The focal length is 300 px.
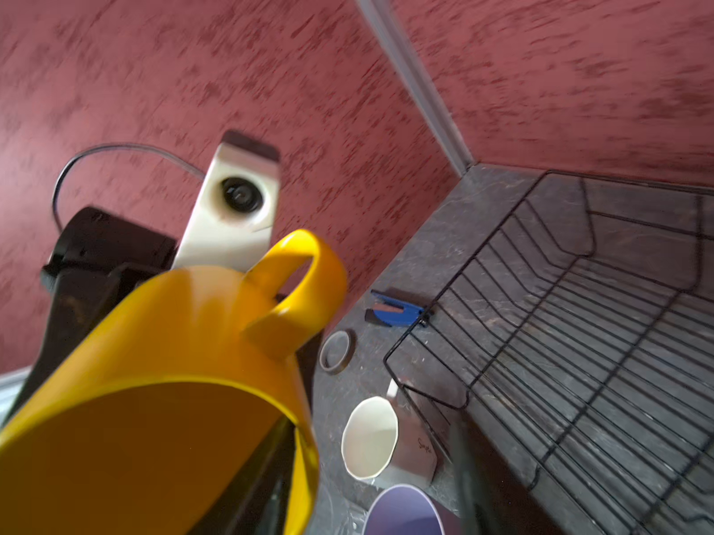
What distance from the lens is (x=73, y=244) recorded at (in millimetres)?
200

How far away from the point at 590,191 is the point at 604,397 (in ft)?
1.02

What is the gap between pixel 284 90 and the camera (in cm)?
58.1

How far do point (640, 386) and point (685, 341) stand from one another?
0.06 meters

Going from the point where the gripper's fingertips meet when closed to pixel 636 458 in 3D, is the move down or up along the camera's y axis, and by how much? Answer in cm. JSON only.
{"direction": "down", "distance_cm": 12.1}

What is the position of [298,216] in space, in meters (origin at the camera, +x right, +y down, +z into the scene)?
(-0.128, -0.108, 0.671)

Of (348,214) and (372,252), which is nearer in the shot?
(348,214)

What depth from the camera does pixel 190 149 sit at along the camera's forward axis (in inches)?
22.04

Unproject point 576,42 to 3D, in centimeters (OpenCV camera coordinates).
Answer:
(27.8, -26.7, 36.2)

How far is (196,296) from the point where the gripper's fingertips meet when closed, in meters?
0.07

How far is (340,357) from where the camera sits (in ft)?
2.09

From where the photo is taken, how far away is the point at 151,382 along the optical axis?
68mm

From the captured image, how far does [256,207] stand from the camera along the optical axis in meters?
0.16

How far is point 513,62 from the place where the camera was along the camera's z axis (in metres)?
0.45

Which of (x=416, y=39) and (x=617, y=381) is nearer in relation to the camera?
(x=617, y=381)

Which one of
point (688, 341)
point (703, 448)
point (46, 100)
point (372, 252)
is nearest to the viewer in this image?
point (703, 448)

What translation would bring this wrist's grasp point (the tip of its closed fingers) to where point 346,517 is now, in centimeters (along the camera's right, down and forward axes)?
(-1.7, 28.2, 33.8)

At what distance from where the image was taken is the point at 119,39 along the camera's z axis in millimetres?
478

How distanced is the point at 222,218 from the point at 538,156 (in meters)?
0.62

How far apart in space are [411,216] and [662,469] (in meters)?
0.61

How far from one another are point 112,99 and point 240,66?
0.21 meters

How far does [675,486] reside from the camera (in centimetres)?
25.2

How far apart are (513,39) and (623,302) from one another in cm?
37.3

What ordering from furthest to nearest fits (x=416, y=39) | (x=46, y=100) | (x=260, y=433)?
(x=416, y=39) → (x=46, y=100) → (x=260, y=433)

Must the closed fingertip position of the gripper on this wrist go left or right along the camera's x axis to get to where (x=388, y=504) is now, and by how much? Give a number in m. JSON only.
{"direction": "right", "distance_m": 0.027}

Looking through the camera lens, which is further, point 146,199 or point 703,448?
point 146,199

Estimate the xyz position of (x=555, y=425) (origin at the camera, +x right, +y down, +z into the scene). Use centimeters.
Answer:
(22.3, 16.6, 33.1)
